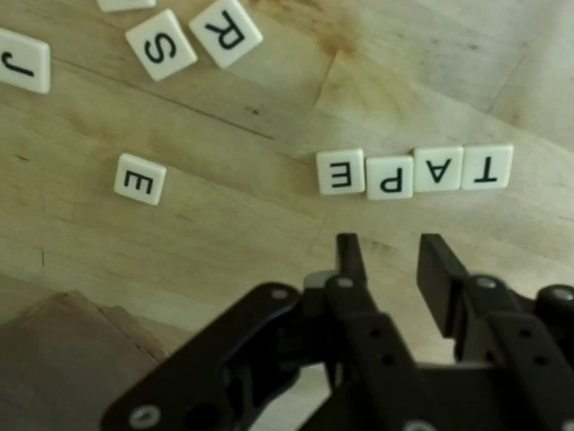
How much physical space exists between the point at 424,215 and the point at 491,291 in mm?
74

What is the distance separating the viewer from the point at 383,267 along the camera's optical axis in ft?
0.686

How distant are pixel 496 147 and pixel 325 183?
6.8 cm

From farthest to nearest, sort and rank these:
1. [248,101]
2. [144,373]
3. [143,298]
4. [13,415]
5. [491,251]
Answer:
1. [13,415]
2. [144,373]
3. [143,298]
4. [491,251]
5. [248,101]

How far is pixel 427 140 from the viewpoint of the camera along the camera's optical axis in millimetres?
174

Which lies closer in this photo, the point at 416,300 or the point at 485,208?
the point at 485,208

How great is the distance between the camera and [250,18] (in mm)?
155

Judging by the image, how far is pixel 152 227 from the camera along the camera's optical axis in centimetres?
20.7

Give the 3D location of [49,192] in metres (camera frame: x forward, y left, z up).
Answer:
(0.201, 0.104, 0.010)

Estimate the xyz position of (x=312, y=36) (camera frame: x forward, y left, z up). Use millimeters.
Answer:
(156, -9, 62)

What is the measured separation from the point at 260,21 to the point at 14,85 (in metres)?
0.098

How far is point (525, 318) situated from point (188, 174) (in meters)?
0.138

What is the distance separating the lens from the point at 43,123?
0.601 ft

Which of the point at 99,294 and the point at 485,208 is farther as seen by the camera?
the point at 99,294

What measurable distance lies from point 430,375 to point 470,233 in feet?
0.389

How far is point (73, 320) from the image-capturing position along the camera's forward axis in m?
0.241

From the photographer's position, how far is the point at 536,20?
0.483ft

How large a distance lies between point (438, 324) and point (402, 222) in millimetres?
60

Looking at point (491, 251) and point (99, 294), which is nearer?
point (491, 251)

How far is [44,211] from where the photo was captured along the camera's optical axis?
0.680 ft

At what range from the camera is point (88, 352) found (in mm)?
253

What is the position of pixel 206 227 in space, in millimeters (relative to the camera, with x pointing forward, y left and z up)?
(205, 36, -6)

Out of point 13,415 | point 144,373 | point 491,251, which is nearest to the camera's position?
point 491,251
